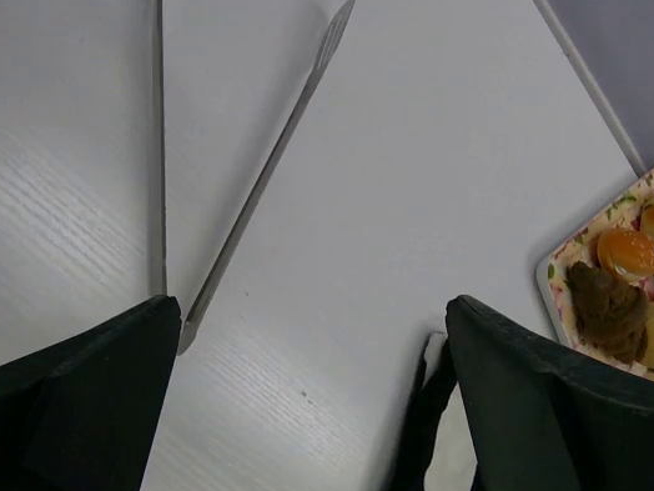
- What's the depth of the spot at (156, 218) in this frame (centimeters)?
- Approximately 29.7 cm.
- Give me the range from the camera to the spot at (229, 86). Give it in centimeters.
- Its depth is about 32.8 cm.
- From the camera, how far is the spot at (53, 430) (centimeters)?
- The camera is 8.4 cm from the spot at (53, 430).
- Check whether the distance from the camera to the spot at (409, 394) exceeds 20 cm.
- Yes
